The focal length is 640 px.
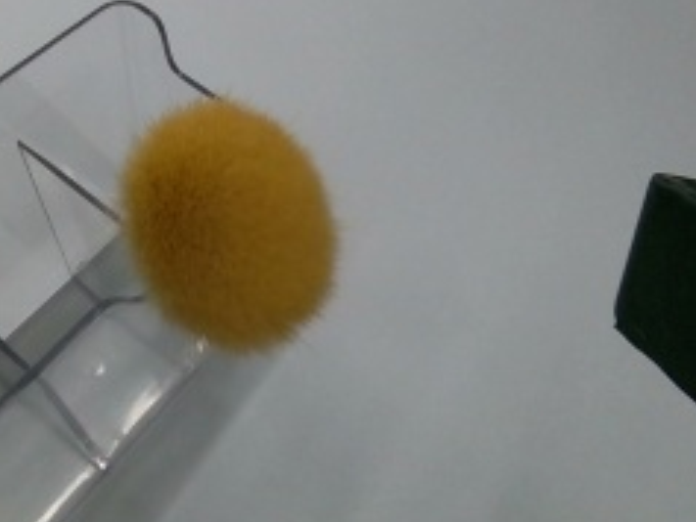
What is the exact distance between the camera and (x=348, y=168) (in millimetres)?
276

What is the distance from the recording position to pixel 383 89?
0.993ft

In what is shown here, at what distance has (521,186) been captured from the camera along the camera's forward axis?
0.29 meters

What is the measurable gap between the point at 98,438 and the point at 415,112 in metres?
0.20

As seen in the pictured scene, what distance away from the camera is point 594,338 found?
257 mm

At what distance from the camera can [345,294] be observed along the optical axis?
24.7 centimetres

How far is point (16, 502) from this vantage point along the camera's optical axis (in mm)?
188

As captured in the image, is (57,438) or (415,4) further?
(415,4)

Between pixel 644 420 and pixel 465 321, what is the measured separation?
71mm

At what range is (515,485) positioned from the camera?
224 mm

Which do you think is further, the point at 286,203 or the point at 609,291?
the point at 609,291

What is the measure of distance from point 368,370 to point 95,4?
8.71 inches

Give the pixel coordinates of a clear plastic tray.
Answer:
(89,77)

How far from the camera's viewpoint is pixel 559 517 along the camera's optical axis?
22.1 centimetres

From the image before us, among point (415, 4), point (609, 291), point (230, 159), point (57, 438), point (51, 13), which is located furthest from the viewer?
point (415, 4)

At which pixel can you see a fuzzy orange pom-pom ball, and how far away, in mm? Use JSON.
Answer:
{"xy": [227, 227], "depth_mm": 78}

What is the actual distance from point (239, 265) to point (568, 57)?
0.30 m

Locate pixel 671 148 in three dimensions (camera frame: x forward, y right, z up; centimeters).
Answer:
(31.4, 14.8, 5.2)

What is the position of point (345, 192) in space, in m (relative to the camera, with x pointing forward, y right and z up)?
(0.270, -0.002, 0.029)
